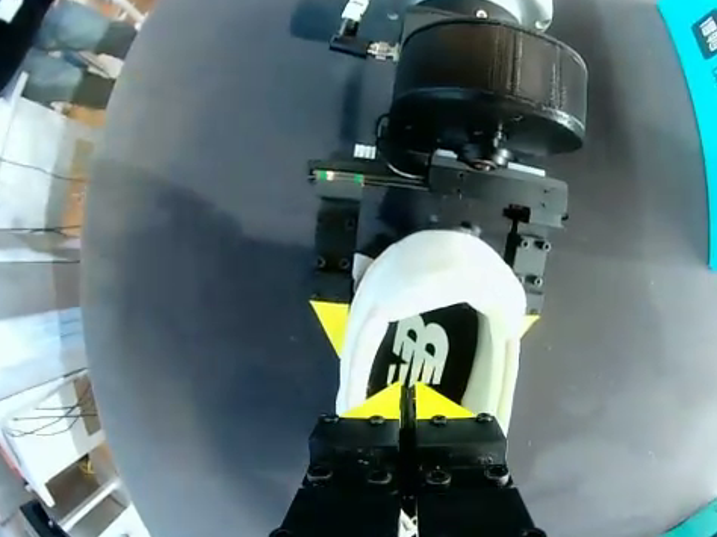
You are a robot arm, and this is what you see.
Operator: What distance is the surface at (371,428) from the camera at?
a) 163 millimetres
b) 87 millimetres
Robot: b
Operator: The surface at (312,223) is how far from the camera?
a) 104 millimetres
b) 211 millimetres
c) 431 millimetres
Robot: b
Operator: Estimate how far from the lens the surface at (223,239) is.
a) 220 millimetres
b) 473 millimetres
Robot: a
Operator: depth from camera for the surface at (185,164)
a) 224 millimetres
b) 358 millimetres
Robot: a
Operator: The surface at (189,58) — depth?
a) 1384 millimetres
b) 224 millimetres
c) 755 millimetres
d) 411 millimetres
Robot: b
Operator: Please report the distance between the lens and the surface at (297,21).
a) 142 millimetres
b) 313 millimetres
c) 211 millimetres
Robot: c
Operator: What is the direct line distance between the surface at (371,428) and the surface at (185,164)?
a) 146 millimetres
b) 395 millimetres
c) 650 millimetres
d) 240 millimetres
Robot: d
